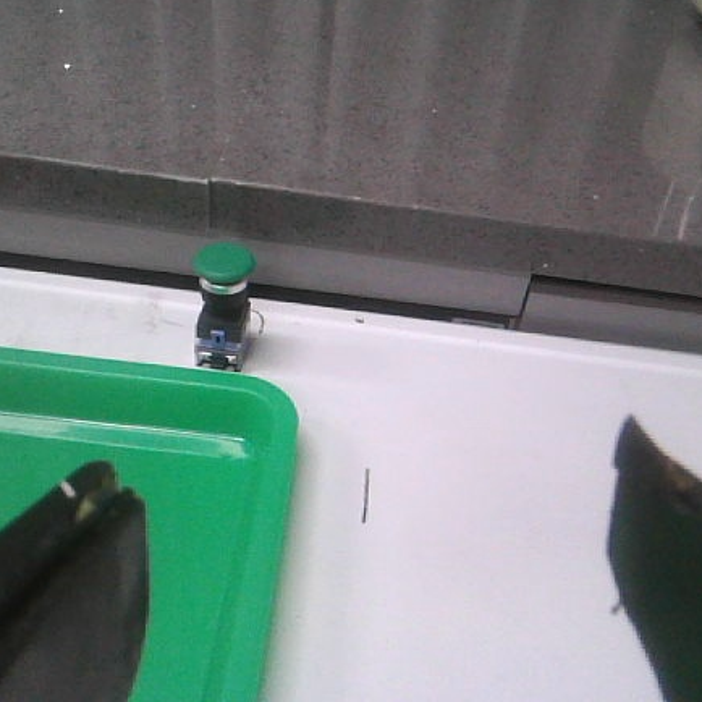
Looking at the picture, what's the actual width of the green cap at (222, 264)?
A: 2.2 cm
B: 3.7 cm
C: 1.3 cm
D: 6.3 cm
B
